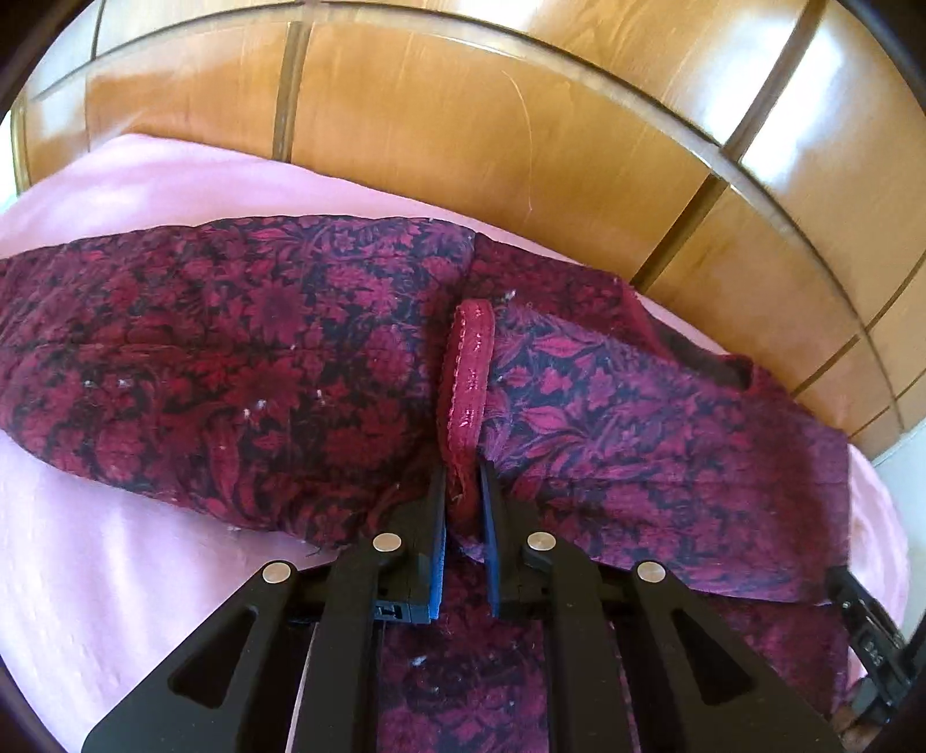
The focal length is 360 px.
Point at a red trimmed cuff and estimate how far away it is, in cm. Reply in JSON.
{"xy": [469, 377], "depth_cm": 12.3}
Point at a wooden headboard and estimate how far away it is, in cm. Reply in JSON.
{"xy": [463, 115], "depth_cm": 22.2}
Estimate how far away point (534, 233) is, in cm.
30.6
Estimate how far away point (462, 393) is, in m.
0.122
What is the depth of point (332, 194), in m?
0.241
